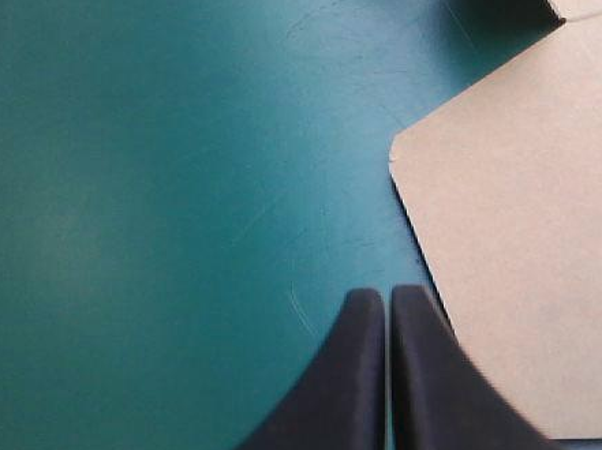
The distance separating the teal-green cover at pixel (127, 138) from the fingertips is 7.8 inches.
